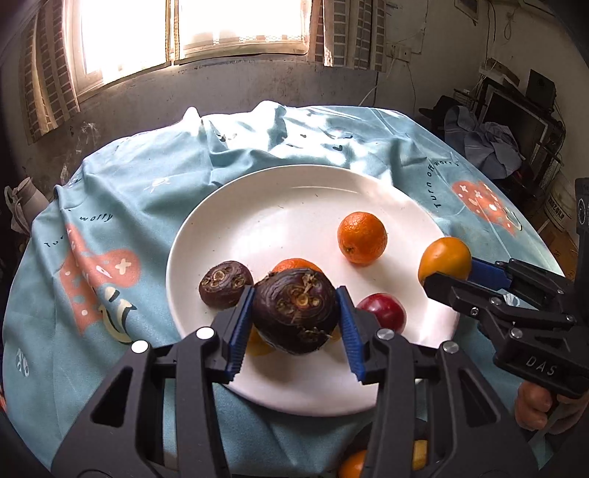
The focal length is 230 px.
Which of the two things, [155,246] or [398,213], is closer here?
[155,246]

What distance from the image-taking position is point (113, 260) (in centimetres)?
17.2

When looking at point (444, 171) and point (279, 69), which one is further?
point (279, 69)

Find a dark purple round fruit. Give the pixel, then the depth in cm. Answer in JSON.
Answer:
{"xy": [295, 311], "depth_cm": 9.6}

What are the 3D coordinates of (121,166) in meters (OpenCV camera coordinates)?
(-0.317, -0.122, 0.312)

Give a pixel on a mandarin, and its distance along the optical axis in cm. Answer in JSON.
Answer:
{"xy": [362, 237], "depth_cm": 17.7}

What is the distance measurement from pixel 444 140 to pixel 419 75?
1.407 ft

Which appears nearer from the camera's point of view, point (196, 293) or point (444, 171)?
point (196, 293)

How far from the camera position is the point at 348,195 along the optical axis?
26.2 cm

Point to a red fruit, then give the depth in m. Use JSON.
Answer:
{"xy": [383, 313], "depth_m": 0.133}

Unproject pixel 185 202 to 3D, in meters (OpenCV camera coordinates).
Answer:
(-0.120, -0.034, 0.228)

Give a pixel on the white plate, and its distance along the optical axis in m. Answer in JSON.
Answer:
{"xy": [295, 206], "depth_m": 0.250}

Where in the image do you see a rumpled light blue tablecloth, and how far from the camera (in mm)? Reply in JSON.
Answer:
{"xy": [110, 228], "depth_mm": 196}

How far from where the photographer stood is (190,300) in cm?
15.2

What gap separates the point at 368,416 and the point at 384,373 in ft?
0.240

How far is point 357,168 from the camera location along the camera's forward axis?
29.8 cm

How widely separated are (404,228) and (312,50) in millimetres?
809

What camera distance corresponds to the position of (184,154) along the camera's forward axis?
33.7 cm

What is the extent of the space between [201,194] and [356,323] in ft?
0.693

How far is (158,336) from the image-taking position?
113 mm

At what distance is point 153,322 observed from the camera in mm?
122

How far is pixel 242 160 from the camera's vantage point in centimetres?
28.0
